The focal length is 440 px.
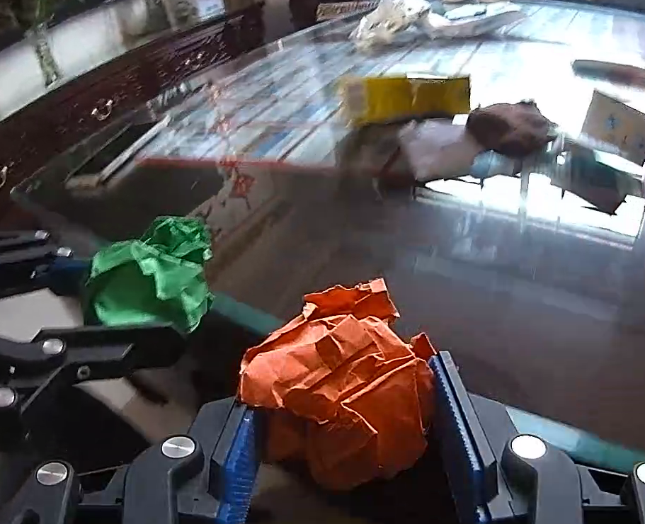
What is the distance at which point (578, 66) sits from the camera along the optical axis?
486 mm

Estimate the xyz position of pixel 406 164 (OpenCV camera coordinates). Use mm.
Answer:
(68, -80, 344)

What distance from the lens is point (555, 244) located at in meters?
0.238

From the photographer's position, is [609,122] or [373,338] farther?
[609,122]

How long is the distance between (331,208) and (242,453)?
0.245m

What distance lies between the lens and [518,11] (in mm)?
664

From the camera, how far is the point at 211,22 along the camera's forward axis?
1827mm

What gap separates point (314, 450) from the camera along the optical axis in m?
0.101

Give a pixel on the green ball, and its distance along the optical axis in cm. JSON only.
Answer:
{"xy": [151, 277], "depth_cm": 15.9}

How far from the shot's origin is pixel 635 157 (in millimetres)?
277

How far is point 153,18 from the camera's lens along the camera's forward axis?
2083 millimetres

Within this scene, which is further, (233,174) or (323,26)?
(323,26)

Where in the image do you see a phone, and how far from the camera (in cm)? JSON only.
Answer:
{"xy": [116, 154], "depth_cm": 49.6}

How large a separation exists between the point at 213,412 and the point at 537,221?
0.239m

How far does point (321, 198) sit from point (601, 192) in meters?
0.213

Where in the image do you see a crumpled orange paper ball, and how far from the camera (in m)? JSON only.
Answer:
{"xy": [343, 389], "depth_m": 0.101}

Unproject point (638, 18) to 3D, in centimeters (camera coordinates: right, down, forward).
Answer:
(87.0, -68.2, 82.5)

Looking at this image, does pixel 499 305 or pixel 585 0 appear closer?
pixel 499 305

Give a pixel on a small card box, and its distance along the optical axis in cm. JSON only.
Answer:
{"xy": [623, 125], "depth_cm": 28.3}

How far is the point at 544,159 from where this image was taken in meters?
0.315

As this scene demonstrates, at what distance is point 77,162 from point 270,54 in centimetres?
45.3
